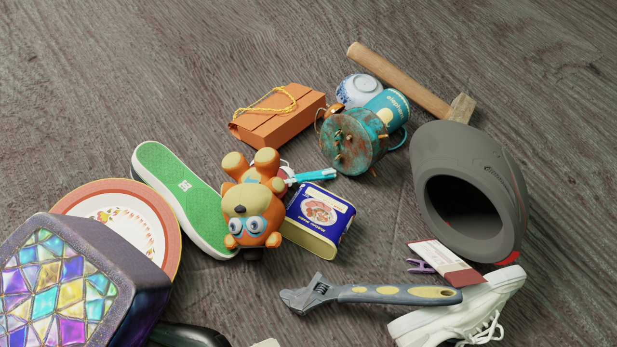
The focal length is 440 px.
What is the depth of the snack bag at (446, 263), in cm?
71.7
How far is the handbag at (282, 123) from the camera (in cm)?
87.8
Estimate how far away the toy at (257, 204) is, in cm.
69.9
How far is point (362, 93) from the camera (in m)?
0.941
